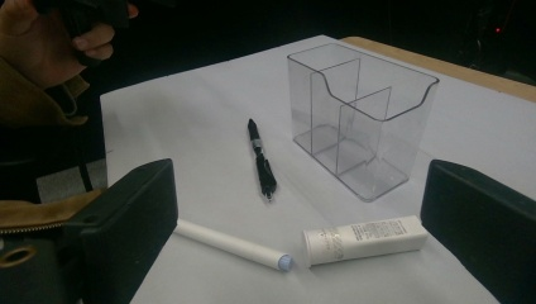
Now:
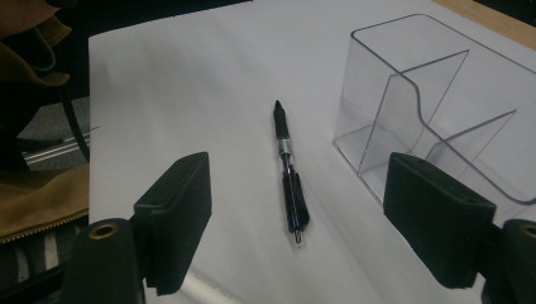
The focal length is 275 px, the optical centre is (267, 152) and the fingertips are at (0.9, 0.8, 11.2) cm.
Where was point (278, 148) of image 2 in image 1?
[252, 146]
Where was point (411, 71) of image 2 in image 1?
[325, 70]
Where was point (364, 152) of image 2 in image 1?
[311, 138]
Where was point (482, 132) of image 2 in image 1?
[376, 100]
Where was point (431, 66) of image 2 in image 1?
[338, 67]
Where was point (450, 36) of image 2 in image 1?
[349, 52]
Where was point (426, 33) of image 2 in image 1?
[337, 53]
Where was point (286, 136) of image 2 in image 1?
[257, 137]
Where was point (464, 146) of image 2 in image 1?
[366, 109]
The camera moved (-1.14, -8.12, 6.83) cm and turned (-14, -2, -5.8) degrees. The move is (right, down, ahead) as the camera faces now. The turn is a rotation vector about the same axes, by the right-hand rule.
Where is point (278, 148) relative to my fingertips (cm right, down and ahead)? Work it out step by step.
In image 1: (252, 146)
Lens distortion: small
Corrected for the turn = (252, 146) rotated by (14, 2, 5.8) degrees = (265, 76)
Parallax in y = 76 − 148 = -72 px
Pixels from centre = 76 − 152 = -76 px
Depth = (focal length × move down − pixels from centre × move ahead) ÷ parallax = (275 × (-8.12) − (-76) × 6.83) ÷ (-72) = (-2233 − (-519.08)) ÷ (-72) = -1713.92 ÷ (-72) = 23.8 cm
Right of the camera = (x − centre x) × depth ÷ focal length = (278 − 267) × 23.8 ÷ 275 = 1.0 cm
Down from the camera = (y − centre y) × depth ÷ focal length = (148 − 152) × 23.8 ÷ 275 = -0.3 cm
From the fingertips = (right, down, depth) − fingertips = (1.0, -0.3, 23.8) − (0.9, 0.8, 11.2) = (0.1, -1.1, 12.6) cm
Between the fingers? no
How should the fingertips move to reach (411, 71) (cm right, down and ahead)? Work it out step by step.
In image 1: (325, 70)
Lens distortion: small
Corrected for the turn = (325, 70) rotated by (14, 2, 5.8) degrees = (355, -4)
Parallax in y = -4 − 71 = -75 px
Pixels from centre = -4 − 152 = -156 px
Depth = (focal length × move down − pixels from centre × move ahead) ÷ parallax = (275 × (-8.12) − (-156) × 6.83) ÷ (-75) = (-2233 − (-1065.48)) ÷ (-75) = -1167.52 ÷ (-75) = 15.6 cm
Right of the camera = (x − centre x) × depth ÷ focal length = (411 − 267) × 15.6 ÷ 275 = 8.2 cm
Down from the camera = (y − centre y) × depth ÷ focal length = (71 − 152) × 15.6 ÷ 275 = -4.6 cm
From the fingertips = (right, down, depth) − fingertips = (8.2, -4.6, 15.6) − (0.9, 0.8, 11.2) = (7.3, -5.4, 4.4) cm
Between the fingers? no
